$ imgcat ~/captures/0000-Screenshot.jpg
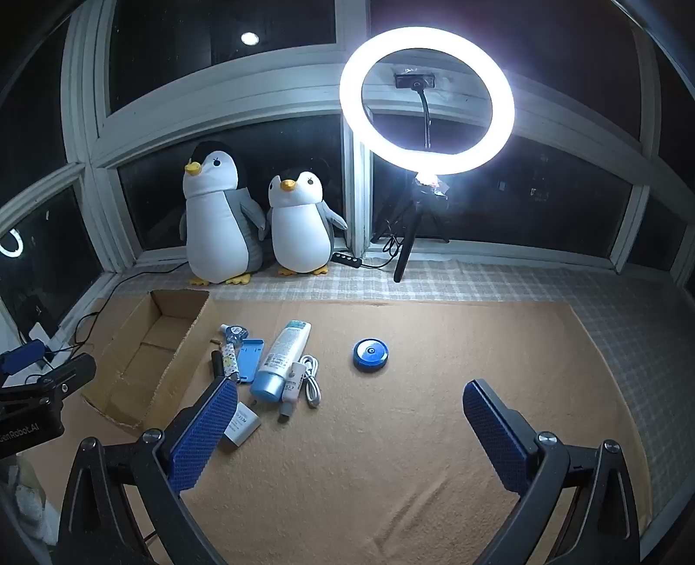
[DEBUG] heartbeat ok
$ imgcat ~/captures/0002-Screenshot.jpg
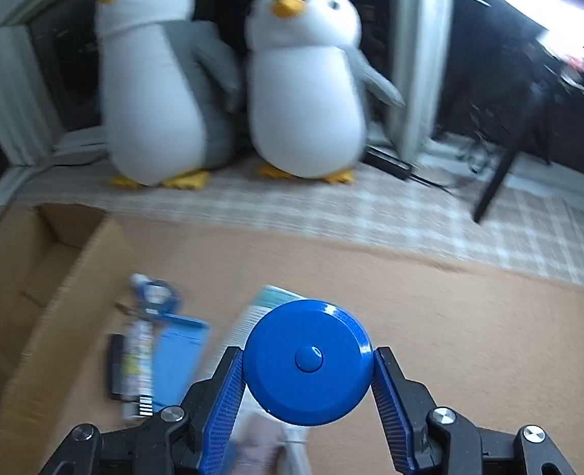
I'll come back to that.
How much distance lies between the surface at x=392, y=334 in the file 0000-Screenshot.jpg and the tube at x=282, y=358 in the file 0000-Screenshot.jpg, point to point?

approx. 6.8 inches

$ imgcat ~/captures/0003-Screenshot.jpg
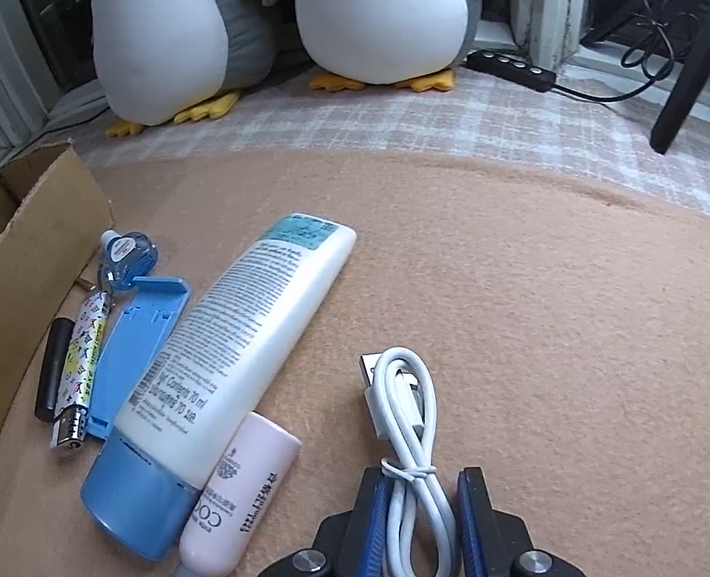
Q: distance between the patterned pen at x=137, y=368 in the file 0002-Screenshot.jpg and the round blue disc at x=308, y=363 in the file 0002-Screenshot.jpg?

approx. 6.3 inches

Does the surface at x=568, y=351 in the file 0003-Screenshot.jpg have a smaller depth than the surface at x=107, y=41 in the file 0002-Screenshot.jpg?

yes

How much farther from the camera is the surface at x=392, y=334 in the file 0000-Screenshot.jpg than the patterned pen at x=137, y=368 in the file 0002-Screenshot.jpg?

8.7 inches

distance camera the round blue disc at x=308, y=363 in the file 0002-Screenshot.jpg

approx. 4.1 inches

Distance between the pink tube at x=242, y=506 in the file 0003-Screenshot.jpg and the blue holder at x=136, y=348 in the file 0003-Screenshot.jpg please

approx. 3.8 inches

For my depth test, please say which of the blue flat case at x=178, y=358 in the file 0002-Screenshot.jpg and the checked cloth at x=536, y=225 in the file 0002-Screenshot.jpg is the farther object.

the checked cloth

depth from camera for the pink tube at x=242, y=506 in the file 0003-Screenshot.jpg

approx. 4.3 inches

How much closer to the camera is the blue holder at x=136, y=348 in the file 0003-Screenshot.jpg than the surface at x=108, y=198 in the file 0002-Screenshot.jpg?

7.9 inches

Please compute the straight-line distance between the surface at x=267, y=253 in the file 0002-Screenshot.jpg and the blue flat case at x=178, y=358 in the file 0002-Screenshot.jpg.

approx. 4.7 inches

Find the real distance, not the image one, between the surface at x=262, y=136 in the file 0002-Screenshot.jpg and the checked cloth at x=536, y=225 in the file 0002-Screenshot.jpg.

approx. 12.7 inches

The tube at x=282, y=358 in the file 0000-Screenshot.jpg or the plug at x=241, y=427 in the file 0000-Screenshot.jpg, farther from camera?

the tube

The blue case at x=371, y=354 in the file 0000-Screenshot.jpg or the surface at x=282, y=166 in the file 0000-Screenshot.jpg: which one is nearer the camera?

the blue case at x=371, y=354 in the file 0000-Screenshot.jpg

